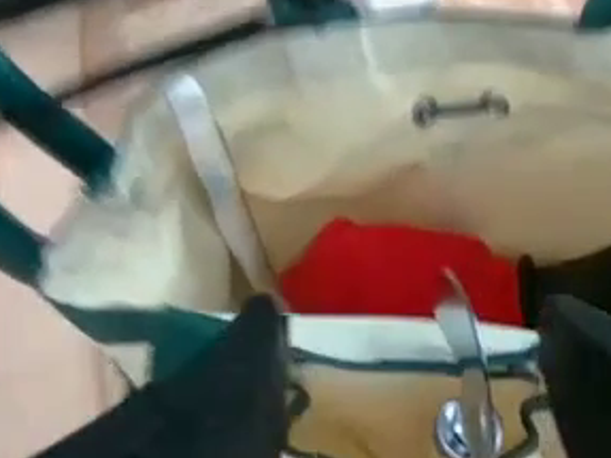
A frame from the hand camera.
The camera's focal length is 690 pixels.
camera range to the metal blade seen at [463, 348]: 15 centimeters
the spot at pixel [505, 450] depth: 17 centimeters
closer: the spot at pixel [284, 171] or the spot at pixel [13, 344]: the spot at pixel [284, 171]
